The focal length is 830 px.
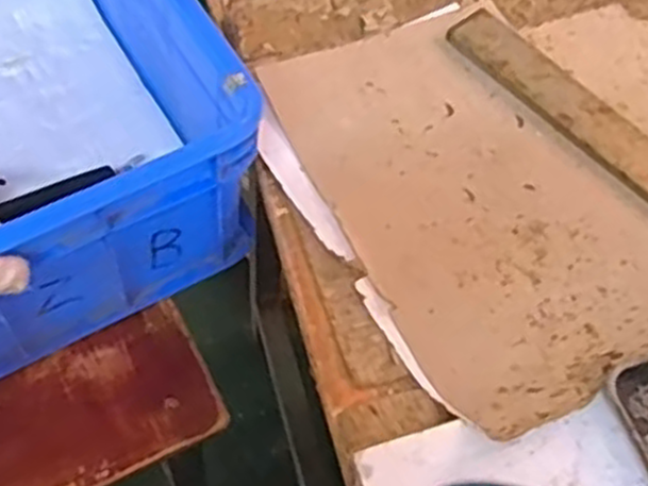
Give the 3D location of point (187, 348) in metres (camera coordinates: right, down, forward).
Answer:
(-0.120, 0.092, 0.733)

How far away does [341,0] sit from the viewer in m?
0.824

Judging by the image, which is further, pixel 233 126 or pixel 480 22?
pixel 480 22

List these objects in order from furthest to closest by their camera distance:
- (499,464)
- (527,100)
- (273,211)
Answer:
(527,100) > (273,211) > (499,464)

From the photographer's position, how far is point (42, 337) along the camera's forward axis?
2.329ft

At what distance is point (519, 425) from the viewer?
0.582m

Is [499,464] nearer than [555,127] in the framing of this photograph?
Yes

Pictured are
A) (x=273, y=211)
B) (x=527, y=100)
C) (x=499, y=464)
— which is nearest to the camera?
(x=499, y=464)

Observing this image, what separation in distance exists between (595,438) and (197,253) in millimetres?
360

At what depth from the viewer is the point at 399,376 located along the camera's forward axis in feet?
2.102

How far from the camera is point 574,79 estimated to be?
2.629 ft

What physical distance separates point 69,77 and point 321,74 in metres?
0.284

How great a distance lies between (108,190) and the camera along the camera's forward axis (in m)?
0.573

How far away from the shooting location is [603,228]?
2.361ft

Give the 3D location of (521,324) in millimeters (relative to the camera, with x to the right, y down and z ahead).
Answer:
(157, 65, 669)

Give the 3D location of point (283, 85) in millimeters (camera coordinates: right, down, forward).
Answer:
(-38, -146, 763)

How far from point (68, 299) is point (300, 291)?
0.195 m

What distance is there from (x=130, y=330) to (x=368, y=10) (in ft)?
1.274

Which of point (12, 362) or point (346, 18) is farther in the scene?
point (346, 18)

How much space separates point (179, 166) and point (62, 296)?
174 millimetres

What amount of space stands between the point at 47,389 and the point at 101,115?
0.291 meters

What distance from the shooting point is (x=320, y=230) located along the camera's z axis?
27.40 inches

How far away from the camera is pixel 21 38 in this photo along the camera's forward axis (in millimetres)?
877
